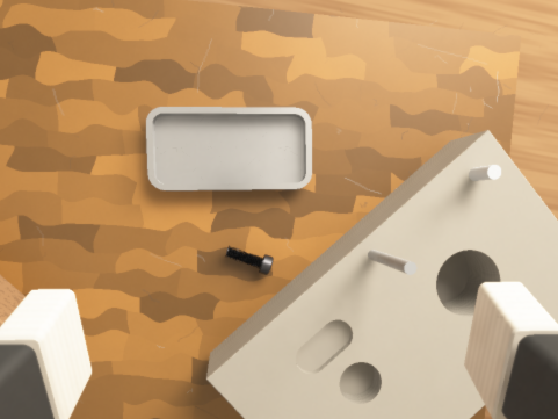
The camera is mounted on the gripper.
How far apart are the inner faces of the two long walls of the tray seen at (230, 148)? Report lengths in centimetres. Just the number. 4
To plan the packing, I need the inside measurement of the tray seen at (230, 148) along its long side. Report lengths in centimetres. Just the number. 9
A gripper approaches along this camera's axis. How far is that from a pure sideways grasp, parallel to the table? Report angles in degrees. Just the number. 85
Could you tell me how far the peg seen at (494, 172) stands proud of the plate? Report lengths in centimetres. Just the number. 2
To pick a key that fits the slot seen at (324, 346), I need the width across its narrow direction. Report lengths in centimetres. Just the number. 2
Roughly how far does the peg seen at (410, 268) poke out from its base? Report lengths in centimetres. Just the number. 6
